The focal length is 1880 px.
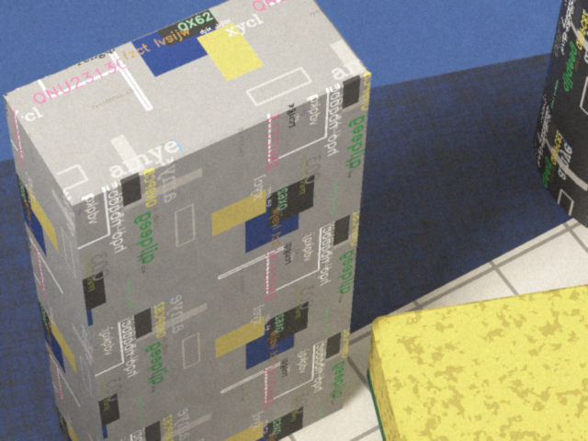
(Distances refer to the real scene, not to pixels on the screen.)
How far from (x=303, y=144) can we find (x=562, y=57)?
0.546ft

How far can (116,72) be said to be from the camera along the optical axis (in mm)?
487

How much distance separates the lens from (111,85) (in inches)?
19.07

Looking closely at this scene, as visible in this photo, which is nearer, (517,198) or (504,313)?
(504,313)

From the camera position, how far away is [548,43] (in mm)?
1722

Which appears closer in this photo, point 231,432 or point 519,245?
point 231,432

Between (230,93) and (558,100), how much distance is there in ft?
0.648

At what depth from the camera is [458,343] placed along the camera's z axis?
0.611 meters

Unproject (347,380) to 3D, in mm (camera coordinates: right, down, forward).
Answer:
(18, 55, 643)

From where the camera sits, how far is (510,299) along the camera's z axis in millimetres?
620

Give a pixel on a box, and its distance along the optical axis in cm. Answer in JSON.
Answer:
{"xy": [197, 224], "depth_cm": 50.0}

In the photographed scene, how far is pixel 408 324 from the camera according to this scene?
614mm

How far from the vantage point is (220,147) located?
478 millimetres

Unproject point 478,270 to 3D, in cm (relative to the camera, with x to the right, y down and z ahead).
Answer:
(6.6, 1.8, 67.0)

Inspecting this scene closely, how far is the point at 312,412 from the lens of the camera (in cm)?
62.6

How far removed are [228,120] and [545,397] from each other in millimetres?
175

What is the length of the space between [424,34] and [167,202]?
1.261 m
